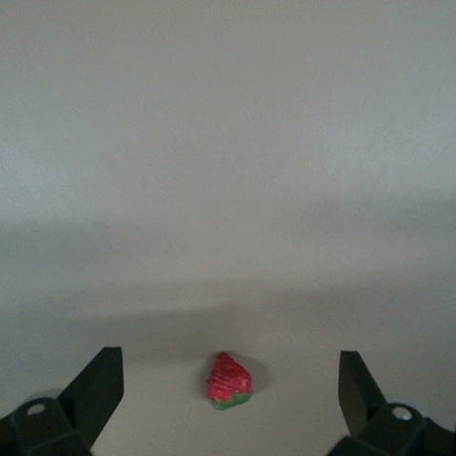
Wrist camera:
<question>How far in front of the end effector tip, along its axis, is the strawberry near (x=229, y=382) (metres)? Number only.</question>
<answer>0.080</answer>
